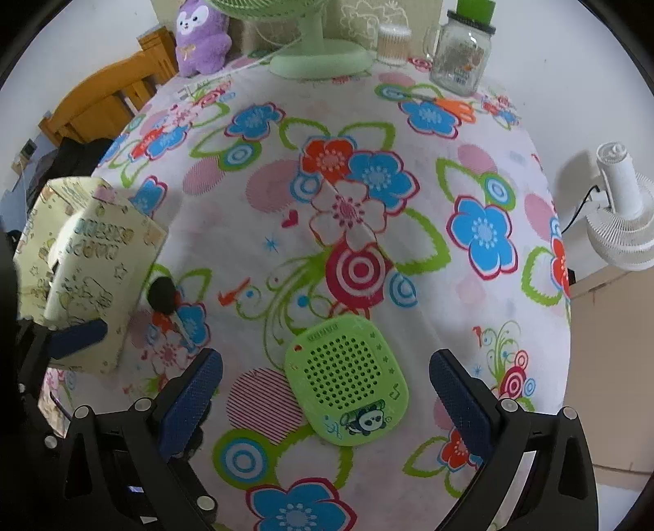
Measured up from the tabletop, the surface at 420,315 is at 0.0 centimeters.
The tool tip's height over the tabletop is 4.8 centimeters.
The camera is 18.2 centimeters above the tabletop.
